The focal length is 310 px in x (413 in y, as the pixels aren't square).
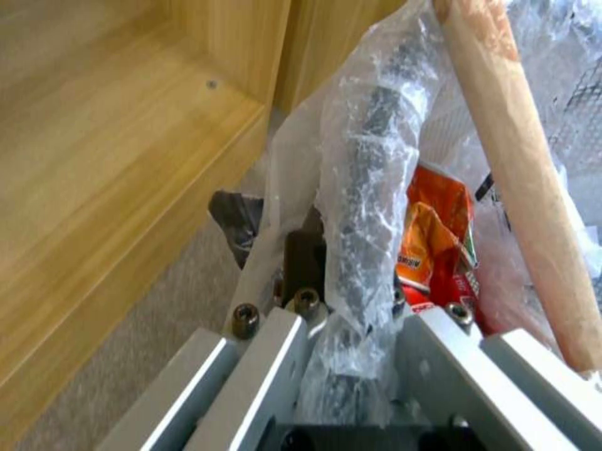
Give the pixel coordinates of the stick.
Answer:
[520,188]

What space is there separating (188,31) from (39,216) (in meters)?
0.287

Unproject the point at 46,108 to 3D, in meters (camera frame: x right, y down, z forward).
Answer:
(-0.291, -0.103, 0.347)

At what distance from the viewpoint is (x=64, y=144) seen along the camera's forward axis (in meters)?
0.336

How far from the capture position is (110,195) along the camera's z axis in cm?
32.8

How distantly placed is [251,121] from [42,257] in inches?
10.31

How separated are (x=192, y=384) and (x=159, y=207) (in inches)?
11.67

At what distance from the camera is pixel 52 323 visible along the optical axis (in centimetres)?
26.5

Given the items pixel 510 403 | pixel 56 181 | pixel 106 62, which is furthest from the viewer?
pixel 106 62

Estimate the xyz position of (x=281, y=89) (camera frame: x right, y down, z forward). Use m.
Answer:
(-0.026, -0.155, 0.455)

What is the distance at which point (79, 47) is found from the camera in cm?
39.6

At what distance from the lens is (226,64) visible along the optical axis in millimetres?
452

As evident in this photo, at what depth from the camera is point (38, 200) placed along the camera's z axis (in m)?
0.303

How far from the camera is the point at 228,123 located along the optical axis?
1.365 ft

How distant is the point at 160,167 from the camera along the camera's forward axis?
14.19 inches

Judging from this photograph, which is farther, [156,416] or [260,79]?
[260,79]

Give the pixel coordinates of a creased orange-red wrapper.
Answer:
(439,237)

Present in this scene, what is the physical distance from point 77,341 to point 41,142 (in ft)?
0.552

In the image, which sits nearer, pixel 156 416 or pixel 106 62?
pixel 156 416
